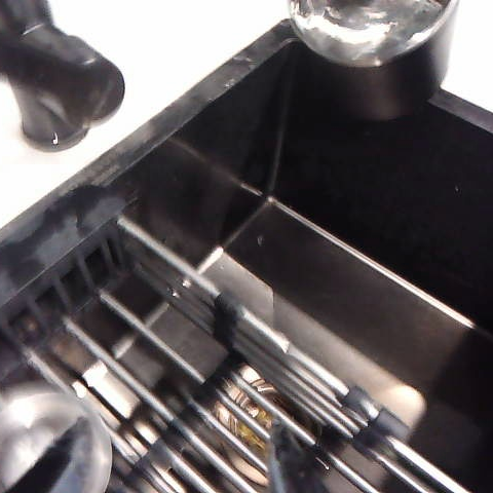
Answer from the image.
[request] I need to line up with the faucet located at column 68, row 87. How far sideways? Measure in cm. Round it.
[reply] Left: 7 cm
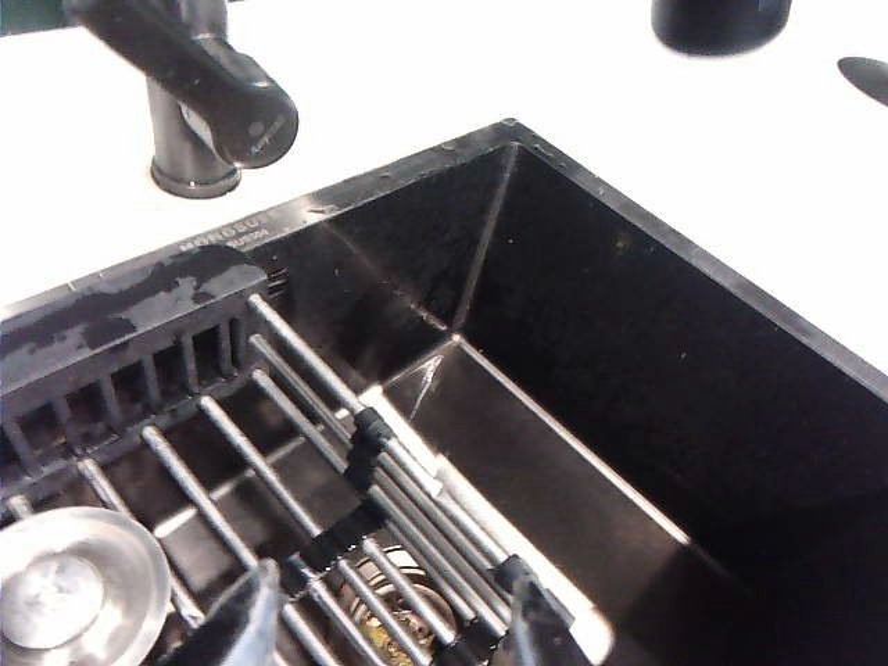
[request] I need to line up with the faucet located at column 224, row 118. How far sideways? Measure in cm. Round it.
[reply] Left: 9 cm
